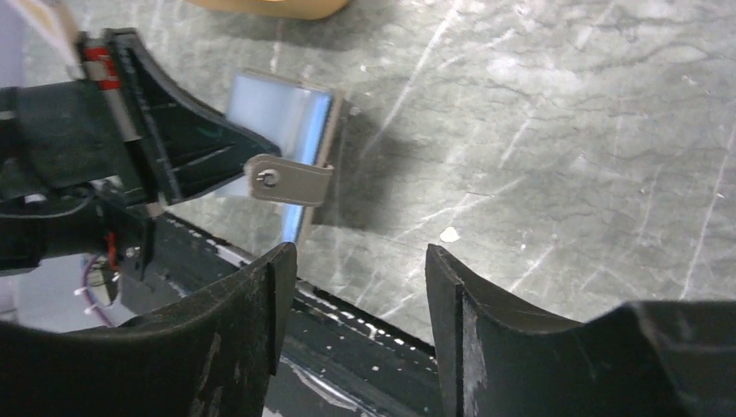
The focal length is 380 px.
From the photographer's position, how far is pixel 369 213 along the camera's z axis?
0.862 feet

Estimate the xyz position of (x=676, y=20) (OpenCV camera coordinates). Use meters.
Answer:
(0.141, -0.086, 0.169)

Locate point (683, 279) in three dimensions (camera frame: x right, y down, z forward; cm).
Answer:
(14.8, 3.4, 17.4)

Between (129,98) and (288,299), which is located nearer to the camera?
(288,299)

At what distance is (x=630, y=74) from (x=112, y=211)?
48.7 centimetres

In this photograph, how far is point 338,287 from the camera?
282mm

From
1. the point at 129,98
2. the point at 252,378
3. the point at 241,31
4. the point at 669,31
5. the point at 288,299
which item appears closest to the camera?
the point at 252,378

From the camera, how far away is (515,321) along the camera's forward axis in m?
0.07

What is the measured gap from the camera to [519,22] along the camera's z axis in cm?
20.4

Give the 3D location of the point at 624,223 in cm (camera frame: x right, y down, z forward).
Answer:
(12.7, 0.8, 18.5)

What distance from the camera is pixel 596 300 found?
0.19 m

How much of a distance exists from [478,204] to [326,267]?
0.406 ft

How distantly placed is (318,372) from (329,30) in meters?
0.26

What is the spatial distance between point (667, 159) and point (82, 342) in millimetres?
220

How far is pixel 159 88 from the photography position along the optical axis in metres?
0.22

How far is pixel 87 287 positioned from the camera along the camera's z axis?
1.586 feet

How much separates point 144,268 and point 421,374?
32.0 cm

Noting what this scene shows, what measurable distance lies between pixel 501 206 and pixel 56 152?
24.5 cm

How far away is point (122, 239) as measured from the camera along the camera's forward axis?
1.375 feet

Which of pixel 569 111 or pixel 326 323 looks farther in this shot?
pixel 326 323

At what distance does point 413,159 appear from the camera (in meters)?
0.24

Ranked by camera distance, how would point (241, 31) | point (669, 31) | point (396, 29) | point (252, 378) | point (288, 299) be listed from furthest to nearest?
point (241, 31)
point (396, 29)
point (669, 31)
point (288, 299)
point (252, 378)

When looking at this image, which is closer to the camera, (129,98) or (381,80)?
(129,98)
